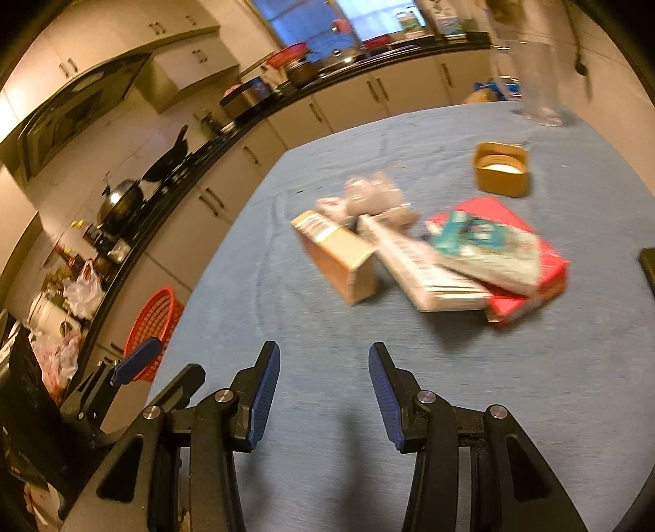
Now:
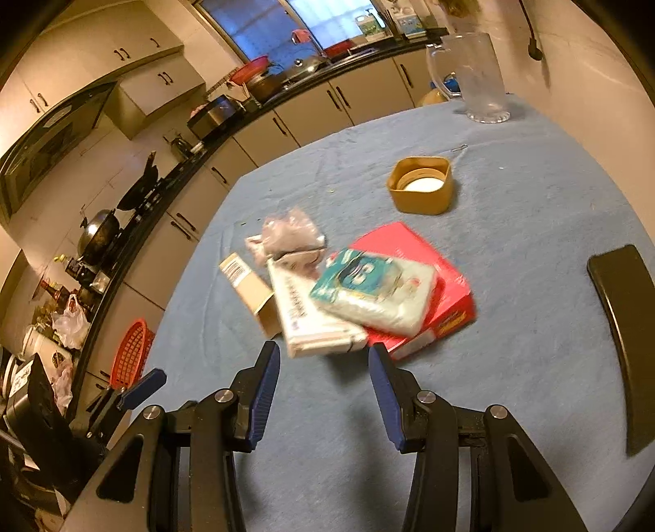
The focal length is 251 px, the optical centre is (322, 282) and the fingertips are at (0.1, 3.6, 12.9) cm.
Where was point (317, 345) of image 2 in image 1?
[451, 296]
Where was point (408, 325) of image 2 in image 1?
[530, 284]
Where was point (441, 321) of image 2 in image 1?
[545, 287]
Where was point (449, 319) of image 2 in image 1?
[551, 286]
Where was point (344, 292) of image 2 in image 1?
[470, 247]
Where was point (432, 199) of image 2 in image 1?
[515, 181]
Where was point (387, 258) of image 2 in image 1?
[500, 222]
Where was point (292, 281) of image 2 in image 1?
[395, 237]
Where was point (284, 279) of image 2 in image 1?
[387, 234]
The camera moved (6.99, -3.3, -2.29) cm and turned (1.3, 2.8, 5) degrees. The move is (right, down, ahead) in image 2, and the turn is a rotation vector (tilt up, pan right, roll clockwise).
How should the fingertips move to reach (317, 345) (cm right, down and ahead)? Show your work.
Same point in image 1: (451, 296)
Lens distortion: too large to triangulate
Depth by eye ≈ 15.2 cm
Right of the camera = (x - centre x) * depth / focal length = (317 - 322) * 15.2 / 251 = -0.3 cm
Down from the camera = (y - centre y) * depth / focal length = (345 - 282) * 15.2 / 251 = 3.8 cm
Offset = (right, down, depth) - fingertips = (-0.3, 3.8, 15.2) - (0.1, 3.6, 12.9) = (-0.4, 0.2, 2.3) cm
Would closing now pinch that exact spot? no
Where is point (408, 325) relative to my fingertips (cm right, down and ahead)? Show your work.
Same point in image 1: (530, 284)
Lens distortion: too large to triangulate
Depth by eye ≈ 14.3 cm
Right of the camera ≈ 5.2 cm
Down from the camera ≈ 2.6 cm
Offset = (right, down, depth) - fingertips = (5.2, 2.6, 14.3) - (0.1, 3.6, 12.9) = (5.1, -1.0, 1.4) cm
Would closing now pinch that exact spot? no
